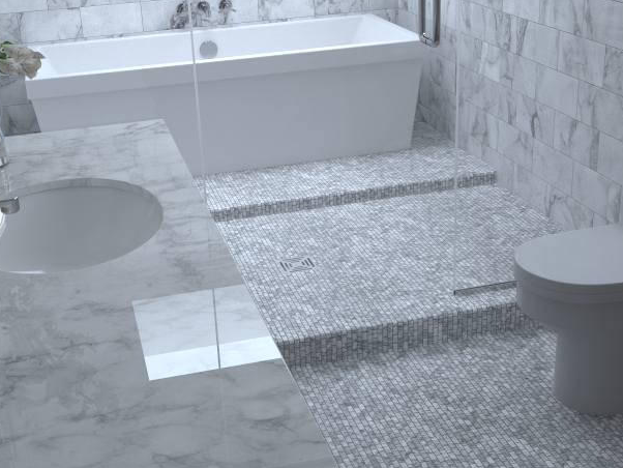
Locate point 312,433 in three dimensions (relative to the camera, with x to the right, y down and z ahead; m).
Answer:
(0.00, 0.25, 1.17)

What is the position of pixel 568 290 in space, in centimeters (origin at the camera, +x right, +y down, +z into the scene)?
(68, 15, 247)

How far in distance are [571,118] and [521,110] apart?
1.07ft

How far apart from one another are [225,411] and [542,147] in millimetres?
4798

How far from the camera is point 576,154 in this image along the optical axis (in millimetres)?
5604

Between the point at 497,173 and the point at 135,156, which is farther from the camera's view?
the point at 497,173

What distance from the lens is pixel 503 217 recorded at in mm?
5652

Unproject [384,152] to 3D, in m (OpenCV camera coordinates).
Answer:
(0.47, -0.53, 5.98)

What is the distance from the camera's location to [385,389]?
2854mm

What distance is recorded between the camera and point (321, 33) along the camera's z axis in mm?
6455

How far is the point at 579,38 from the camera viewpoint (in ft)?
18.2

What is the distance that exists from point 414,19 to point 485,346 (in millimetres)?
3936

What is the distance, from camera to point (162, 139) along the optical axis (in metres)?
2.38

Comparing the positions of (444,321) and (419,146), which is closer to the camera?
(444,321)

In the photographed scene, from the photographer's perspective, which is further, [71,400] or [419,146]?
[419,146]

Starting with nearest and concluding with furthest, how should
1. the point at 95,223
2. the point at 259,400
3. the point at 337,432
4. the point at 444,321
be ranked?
1. the point at 259,400
2. the point at 95,223
3. the point at 337,432
4. the point at 444,321

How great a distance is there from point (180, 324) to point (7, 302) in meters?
0.32

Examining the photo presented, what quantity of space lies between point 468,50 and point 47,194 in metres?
4.41

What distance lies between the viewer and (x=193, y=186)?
204cm

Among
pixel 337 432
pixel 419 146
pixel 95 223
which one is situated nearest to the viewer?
pixel 95 223

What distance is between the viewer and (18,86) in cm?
638

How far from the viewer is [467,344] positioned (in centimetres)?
309

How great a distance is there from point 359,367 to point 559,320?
714 millimetres
